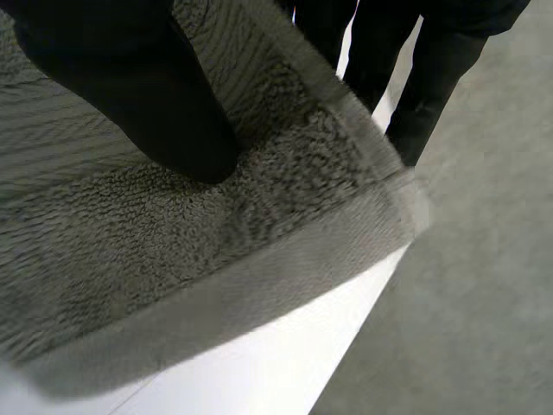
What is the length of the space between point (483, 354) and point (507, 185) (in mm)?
345

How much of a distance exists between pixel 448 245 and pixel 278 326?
48.1cm

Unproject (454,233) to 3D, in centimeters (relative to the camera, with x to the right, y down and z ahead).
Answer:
(33.2, 5.3, 62.0)

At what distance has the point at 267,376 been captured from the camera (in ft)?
0.850

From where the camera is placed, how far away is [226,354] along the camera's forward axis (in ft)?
0.759

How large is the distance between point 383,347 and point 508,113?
558 mm

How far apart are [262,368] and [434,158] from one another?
0.496 m

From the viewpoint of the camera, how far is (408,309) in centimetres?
72.4

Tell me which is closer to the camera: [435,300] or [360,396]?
[435,300]

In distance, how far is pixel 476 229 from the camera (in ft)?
1.956

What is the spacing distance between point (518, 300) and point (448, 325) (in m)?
0.139

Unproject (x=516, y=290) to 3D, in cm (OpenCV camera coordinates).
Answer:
(42.6, 15.1, 59.2)

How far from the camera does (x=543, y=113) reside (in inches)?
19.50

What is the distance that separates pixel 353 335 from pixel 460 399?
21.42 inches

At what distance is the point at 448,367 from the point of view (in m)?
0.714

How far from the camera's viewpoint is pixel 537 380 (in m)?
0.621

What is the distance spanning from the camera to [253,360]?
250mm

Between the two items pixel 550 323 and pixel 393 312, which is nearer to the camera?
pixel 550 323

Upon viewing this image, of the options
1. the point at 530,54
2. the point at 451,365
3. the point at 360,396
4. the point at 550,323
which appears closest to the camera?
the point at 530,54

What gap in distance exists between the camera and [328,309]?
0.338 m

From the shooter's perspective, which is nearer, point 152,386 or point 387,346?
point 152,386

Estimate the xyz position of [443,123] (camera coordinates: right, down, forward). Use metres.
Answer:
(0.288, -0.138, 0.574)

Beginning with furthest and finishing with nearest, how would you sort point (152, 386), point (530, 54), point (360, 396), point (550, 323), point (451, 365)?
point (360, 396) → point (451, 365) → point (550, 323) → point (530, 54) → point (152, 386)
